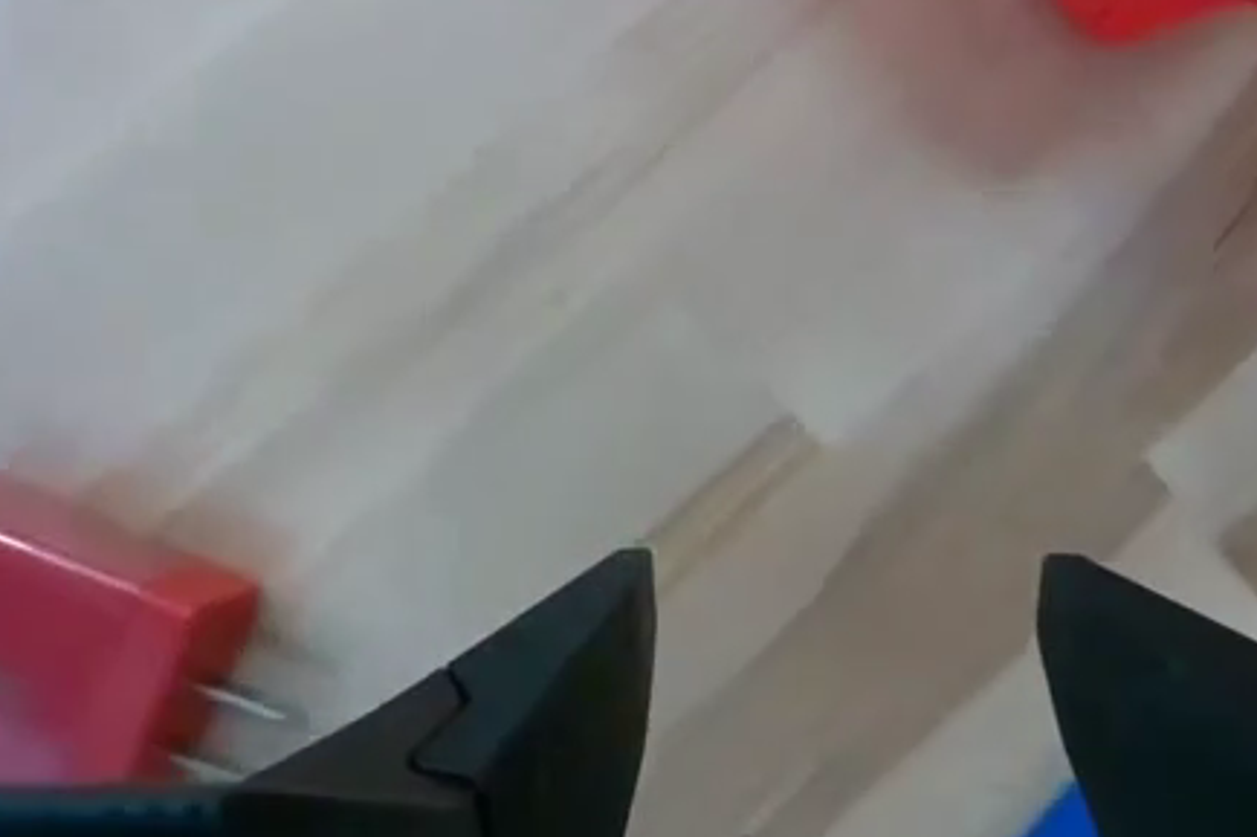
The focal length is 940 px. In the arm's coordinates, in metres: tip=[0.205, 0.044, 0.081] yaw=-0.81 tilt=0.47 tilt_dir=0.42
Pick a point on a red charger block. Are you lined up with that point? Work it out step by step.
Red charger block: pixel (33, 632)
Where the gripper would land: (738, 575)
Error right in the picture ≈ -0.123 m
Error up in the picture ≈ -0.007 m
Picture right, in the arm's axes = (cos(yaw), sin(yaw)) = (cos(-0.81), sin(-0.81)) = (0.689, -0.724)
Picture up, in the arm's axes = (-sin(yaw), cos(yaw)) = (0.724, 0.689)
Move = error right · picture right + error up · picture up = -0.123 · (0.689, -0.724) + (-0.007) · (0.724, 0.689) = (-0.090, 0.084) m
New position = tip + move = (0.205, 0.044) + (-0.090, 0.084) = (0.115, 0.128) m
Length of the move = √((-0.090)² + 0.084²) = 0.123 m
Lined up (within 0.02 m)? 0.123 ≥ 0.02, so no
